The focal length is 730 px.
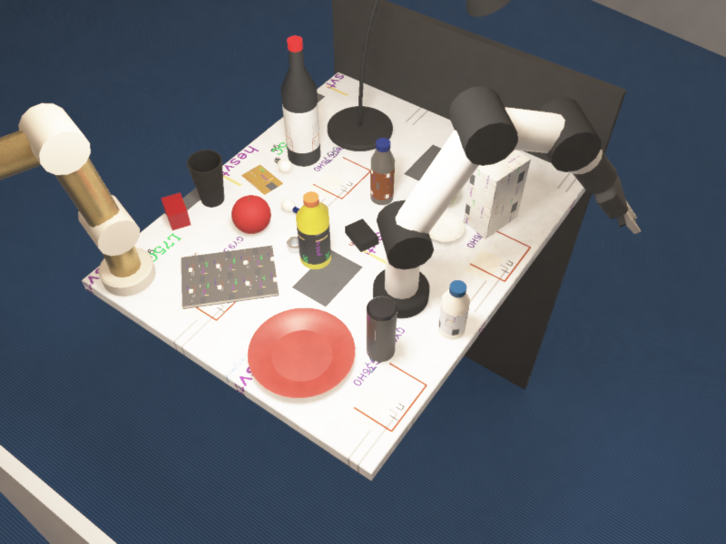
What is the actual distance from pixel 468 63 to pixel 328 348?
0.730 m

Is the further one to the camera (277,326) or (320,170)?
(320,170)

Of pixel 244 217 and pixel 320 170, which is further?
pixel 320 170

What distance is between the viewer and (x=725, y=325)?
247.4cm

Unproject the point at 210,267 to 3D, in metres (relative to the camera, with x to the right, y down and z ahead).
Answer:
(-0.305, -0.010, 1.445)

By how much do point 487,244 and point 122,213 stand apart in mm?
717

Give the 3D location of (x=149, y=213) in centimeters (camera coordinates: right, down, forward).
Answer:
(-83.0, -22.7, 281.6)

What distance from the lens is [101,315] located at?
8.216 feet

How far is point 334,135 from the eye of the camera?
1689 millimetres

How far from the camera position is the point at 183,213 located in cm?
149.9

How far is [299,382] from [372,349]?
0.461ft

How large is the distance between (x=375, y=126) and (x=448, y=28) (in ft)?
0.907

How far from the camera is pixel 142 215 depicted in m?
2.810

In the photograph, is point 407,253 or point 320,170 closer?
point 407,253

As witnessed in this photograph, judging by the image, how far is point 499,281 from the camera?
1433mm

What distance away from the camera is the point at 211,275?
56.35 inches

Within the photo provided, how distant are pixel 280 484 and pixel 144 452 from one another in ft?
1.403

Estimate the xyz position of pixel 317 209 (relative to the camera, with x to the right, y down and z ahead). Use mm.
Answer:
(-85, -116, 1352)

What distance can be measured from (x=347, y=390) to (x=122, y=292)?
1.583 ft

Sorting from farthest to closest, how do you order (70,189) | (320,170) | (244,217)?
(320,170) → (244,217) → (70,189)

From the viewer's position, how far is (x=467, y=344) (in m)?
1.342

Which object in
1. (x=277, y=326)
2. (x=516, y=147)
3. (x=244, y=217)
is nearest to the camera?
(x=516, y=147)

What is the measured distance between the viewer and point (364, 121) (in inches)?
67.83
